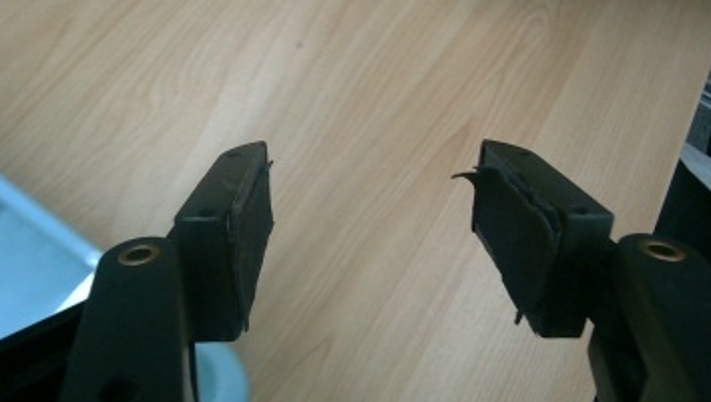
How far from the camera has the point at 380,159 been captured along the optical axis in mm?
245

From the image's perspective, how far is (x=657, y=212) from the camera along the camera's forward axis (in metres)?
0.26

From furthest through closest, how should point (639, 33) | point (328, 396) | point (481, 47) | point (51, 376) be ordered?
point (639, 33) → point (481, 47) → point (328, 396) → point (51, 376)

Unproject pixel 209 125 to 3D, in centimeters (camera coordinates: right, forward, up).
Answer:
(-8.1, 24.0, 4.2)

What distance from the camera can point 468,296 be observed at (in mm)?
227

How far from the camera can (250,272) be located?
0.09 meters

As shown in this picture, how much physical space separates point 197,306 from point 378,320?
0.15 m

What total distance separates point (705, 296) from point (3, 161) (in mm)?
283

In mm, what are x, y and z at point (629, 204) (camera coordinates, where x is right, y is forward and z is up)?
(159, 256, -2)

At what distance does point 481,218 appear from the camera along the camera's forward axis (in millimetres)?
108

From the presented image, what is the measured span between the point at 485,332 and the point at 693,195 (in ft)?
0.57

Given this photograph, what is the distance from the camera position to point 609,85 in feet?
0.93

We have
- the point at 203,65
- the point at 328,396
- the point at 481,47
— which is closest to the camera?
the point at 328,396

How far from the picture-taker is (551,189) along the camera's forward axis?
0.276 ft

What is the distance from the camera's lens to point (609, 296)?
0.244ft

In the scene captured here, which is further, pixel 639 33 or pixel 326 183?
pixel 639 33

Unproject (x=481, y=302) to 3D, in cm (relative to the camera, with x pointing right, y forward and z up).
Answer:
(6.4, 22.6, -5.2)

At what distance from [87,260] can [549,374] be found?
8.82 inches

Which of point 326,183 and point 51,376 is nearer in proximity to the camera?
point 51,376

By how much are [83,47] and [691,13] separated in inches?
16.15

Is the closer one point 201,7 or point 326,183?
point 326,183

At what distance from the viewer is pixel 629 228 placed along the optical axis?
0.824 feet
